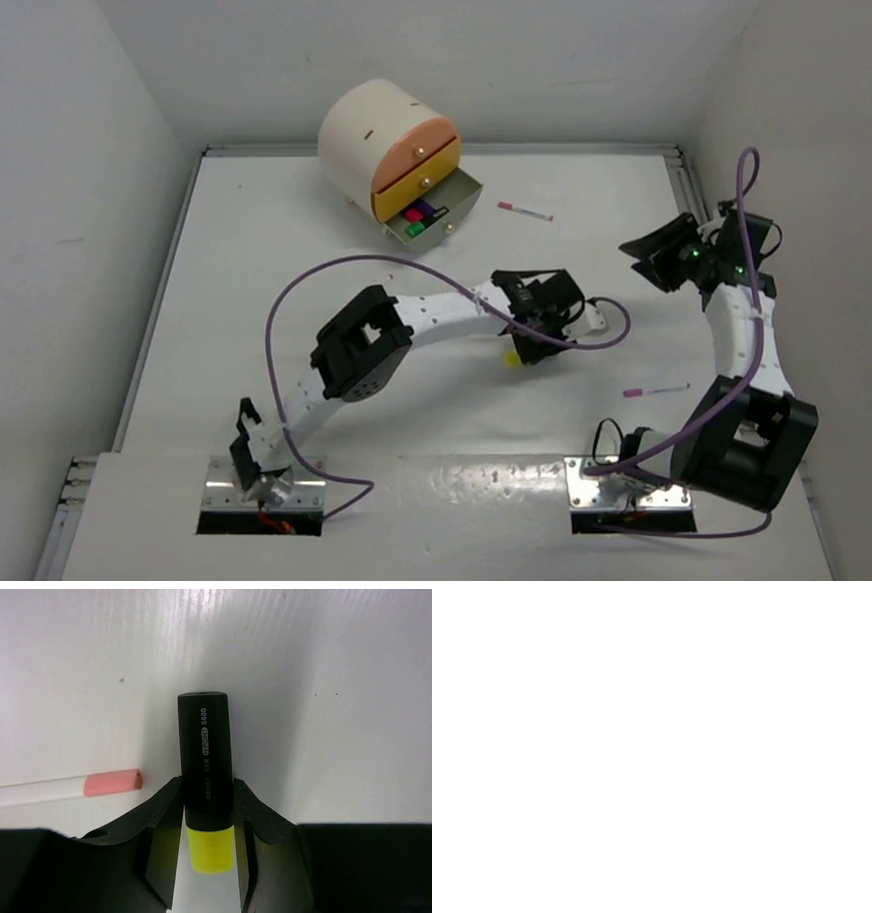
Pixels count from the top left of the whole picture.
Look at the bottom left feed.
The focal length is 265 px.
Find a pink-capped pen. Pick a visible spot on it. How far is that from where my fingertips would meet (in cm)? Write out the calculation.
Where the fingertips would meet: pixel (206, 784), depth ~ 14.9 cm
Pink-capped pen: pixel (111, 782), depth ~ 14.9 cm
Forward = object depth - fingertip depth = 14.9 - 14.9 = 0.0 cm
Right of the fingertips ~ -5.4 cm
Down from the fingertips ~ -0.1 cm
Distance = sqrt(forward**2 + right**2 + down**2) = sqrt(0.0**2 + (-5.4)**2 + (-0.1)**2) = 5.4 cm
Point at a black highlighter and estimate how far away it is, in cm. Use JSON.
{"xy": [204, 744], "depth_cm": 12.6}
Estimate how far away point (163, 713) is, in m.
0.137
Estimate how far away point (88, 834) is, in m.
0.072
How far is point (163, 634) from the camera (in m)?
0.122
